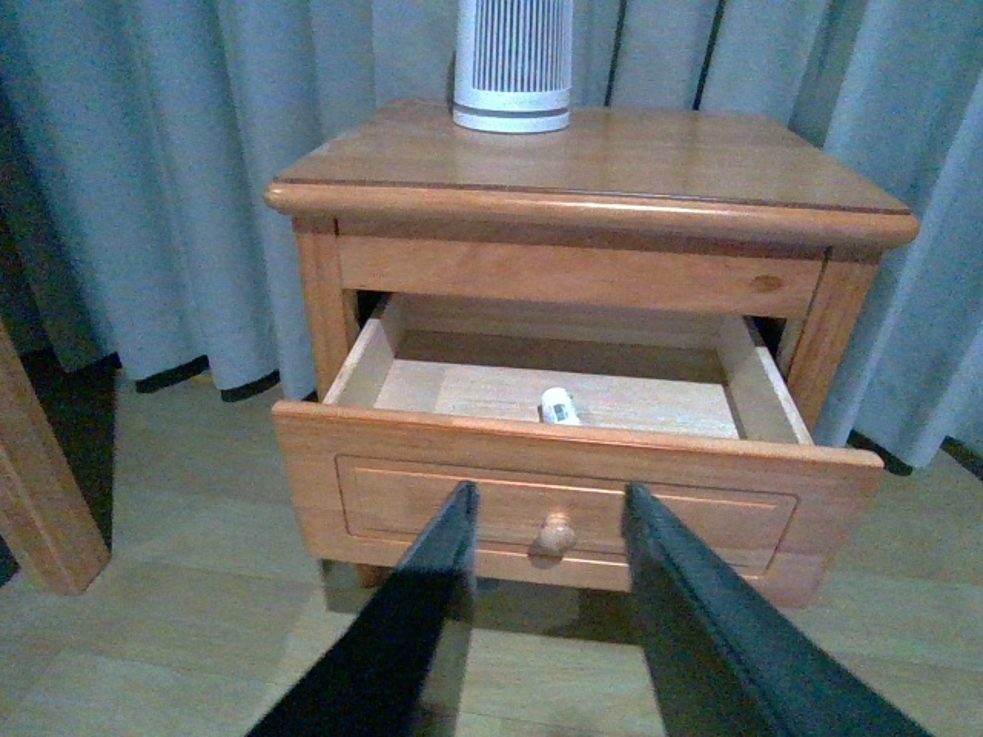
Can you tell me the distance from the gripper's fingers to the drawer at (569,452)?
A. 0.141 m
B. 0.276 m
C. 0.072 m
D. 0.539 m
B

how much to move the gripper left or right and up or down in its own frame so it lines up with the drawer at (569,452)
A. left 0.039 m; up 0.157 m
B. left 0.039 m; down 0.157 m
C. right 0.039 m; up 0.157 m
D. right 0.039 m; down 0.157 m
D

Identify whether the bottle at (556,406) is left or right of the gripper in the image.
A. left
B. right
B

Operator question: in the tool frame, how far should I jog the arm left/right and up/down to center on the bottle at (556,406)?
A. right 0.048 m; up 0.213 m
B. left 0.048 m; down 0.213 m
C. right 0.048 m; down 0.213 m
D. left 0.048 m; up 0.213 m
C

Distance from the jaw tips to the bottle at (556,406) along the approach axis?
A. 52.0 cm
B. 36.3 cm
B

